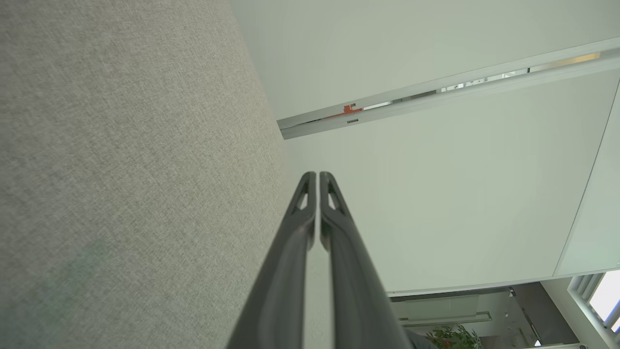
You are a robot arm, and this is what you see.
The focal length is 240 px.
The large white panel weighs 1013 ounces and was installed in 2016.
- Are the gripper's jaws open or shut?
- nearly shut
- From the camera, how far is the wall seams at <435, 91>? I need it in mm. Roughly is fine. Don't use digits.
- Six hundred seventy-nine millimetres.
- Tell me the distance between pixel <304, 25> and the wall seams at <435, 91>. I need it in mm. Roughly is fine. Don't use digits.
- Four hundred twelve millimetres.
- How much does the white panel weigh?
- 1013 ounces
- Compared with pixel <459, 233>, is pixel <324, 135> closer to the camera?
- Yes.
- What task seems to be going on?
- No clear task is under way; the gripper seems to be idle or moving with nothing held.
- Depth to pixel <261, 202>, please. I need it in mm. Roughly is fine. Don't use digits.
- Three hundred millimetres.
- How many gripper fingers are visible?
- two
